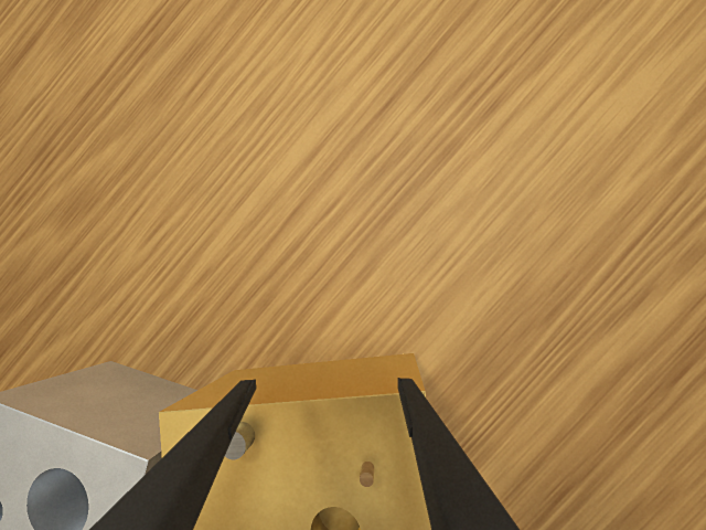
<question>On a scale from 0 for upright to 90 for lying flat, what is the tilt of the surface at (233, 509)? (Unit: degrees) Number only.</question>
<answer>90</answer>
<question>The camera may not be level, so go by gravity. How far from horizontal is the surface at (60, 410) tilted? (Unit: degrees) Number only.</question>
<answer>90</answer>
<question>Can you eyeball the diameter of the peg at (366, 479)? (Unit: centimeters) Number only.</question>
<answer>0.6</answer>
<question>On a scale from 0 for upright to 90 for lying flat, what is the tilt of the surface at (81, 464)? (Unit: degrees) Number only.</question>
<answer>90</answer>
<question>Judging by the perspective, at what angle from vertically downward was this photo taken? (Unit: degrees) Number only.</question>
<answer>8</answer>
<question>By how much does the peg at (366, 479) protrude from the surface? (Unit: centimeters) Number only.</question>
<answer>0.8</answer>
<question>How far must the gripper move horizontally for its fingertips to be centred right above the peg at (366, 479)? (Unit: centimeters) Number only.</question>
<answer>5.0</answer>
